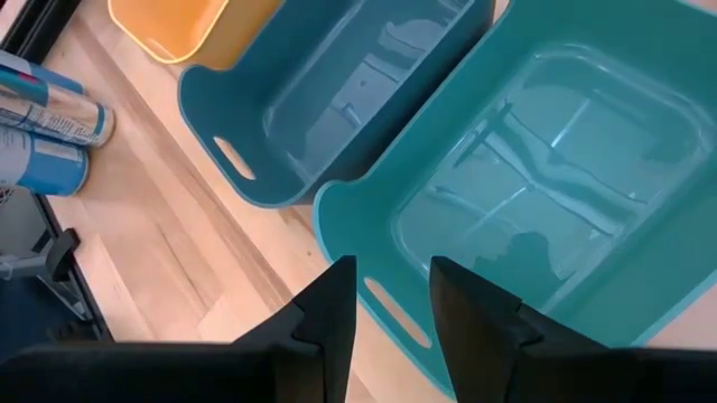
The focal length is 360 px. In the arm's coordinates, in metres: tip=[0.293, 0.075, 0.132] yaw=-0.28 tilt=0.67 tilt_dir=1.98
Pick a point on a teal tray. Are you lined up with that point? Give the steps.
Teal tray: at (538, 191)
Going straight down, the gripper lands at: (474, 261)
Error right in the image ≈ 0.040 m
Error up in the image ≈ 0.043 m
Image right, in the arm's axes = (cos(yaw), sin(yaw)) = (cos(-0.28), sin(-0.28)) = (0.961, -0.276)
Image up, in the arm's axes = (-sin(yaw), cos(yaw)) = (0.276, 0.961)
Move = error right · image right + error up · image up = 0.040 · (0.961, -0.276) + 0.043 · (0.276, 0.961) = (0.050, 0.030) m
Goal = tip + move = (0.293, 0.075) + (0.050, 0.030) = (0.343, 0.105) m
Distance to move = √(0.050² + 0.030²) = 0.058 m
Lined up (within 0.02 m)? 0.058 ≥ 0.02, so no
